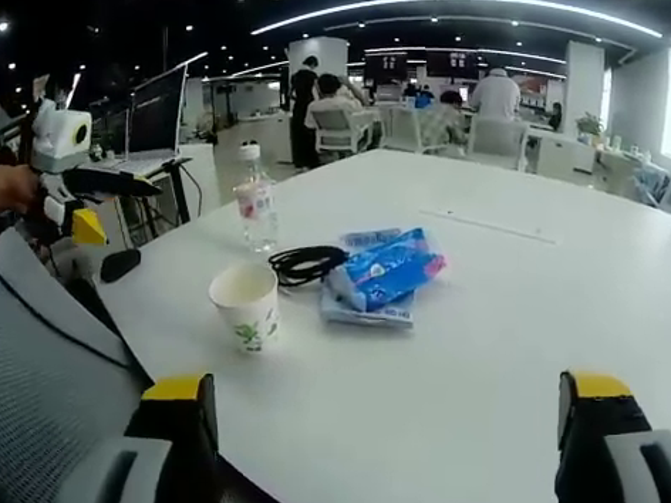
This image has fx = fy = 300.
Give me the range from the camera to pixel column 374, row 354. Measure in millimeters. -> Approx. 296mm.
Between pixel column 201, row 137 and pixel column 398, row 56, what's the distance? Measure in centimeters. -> Approx. 439.2cm.
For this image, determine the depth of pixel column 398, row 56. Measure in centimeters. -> Approx. 308.3cm.
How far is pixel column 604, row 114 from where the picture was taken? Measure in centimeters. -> Approx. 347.6cm.
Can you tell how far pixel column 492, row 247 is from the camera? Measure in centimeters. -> Approx. 46.6cm.
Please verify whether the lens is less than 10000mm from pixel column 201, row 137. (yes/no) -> Yes.
